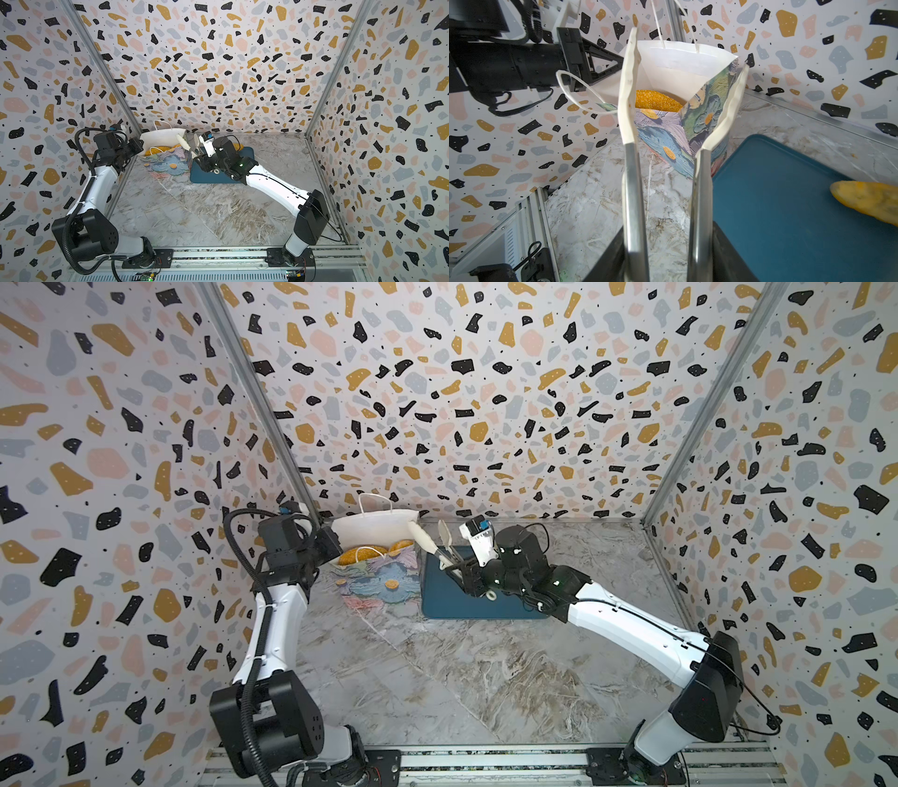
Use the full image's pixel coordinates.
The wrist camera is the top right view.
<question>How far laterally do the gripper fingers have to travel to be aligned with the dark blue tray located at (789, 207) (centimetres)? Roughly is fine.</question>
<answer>Looks like 24 cm to the right.</answer>
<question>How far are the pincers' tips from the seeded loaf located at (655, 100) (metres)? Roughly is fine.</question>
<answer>Looks like 0.26 m.</answer>
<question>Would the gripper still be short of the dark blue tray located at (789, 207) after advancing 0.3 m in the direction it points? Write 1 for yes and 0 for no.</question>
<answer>0</answer>
